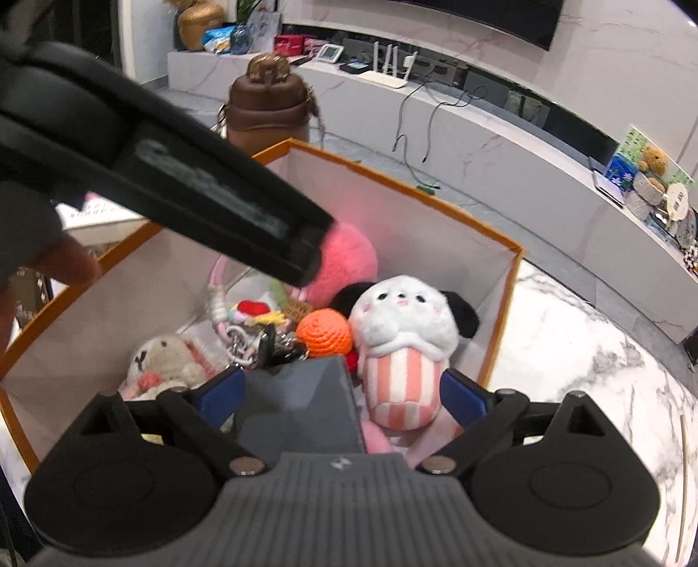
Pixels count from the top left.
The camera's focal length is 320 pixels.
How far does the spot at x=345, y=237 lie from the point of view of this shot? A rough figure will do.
Roughly 10 in
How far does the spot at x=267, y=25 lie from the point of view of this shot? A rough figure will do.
Roughly 54 in
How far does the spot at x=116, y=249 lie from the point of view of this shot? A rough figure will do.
Roughly 6 in
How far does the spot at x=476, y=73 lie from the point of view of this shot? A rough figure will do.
Roughly 44 in
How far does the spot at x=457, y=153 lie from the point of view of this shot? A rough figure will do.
Roughly 45 in
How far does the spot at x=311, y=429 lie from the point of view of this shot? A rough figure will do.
Roughly 7 in
